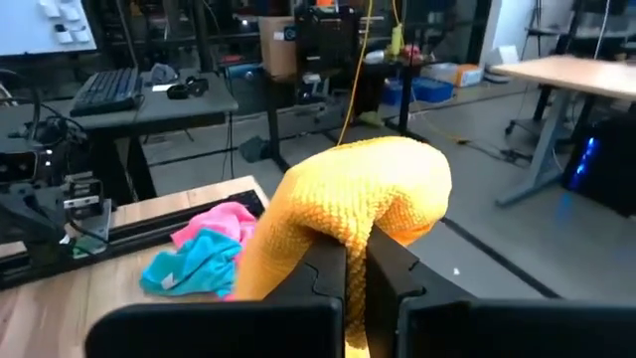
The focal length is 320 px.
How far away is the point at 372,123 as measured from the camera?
3499 mm

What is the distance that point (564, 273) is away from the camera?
5.675 ft

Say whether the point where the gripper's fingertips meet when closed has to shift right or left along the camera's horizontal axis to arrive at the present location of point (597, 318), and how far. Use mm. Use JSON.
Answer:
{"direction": "right", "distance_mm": 19}

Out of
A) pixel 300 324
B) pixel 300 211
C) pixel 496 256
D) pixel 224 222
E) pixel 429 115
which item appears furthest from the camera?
pixel 429 115

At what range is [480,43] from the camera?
463.5 cm

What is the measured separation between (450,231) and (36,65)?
10.926 feet

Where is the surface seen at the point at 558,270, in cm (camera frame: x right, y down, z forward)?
(128.9, 49.8, 175.1)

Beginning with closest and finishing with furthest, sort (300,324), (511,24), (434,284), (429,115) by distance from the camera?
(300,324) < (434,284) < (429,115) < (511,24)

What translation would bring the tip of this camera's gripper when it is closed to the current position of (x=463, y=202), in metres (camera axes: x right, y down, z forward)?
(0.996, 0.140, 2.211)

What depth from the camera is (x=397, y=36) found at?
9.419 feet

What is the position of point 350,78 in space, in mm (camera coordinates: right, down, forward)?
(207, -807, 2542)

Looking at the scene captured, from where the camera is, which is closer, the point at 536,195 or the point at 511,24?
the point at 536,195

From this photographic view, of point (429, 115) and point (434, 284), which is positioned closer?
point (434, 284)

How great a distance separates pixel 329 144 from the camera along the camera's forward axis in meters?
3.053

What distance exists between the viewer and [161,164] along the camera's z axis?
8.917 feet

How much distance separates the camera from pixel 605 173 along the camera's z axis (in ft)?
7.363

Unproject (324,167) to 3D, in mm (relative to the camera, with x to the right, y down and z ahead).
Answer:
(0, -4, 106)

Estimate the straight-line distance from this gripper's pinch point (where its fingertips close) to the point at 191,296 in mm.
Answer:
493

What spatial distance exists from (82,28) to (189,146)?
1181 mm

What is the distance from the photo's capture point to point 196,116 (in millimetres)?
907

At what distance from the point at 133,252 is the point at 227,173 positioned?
204.1cm

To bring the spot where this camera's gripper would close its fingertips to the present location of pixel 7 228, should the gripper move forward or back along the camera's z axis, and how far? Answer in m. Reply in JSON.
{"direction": "forward", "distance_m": 0.263}

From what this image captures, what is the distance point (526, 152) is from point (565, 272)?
1550mm

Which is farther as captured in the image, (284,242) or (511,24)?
(511,24)

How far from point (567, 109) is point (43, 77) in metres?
3.864

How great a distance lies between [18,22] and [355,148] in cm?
330.9

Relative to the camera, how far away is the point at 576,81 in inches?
68.33
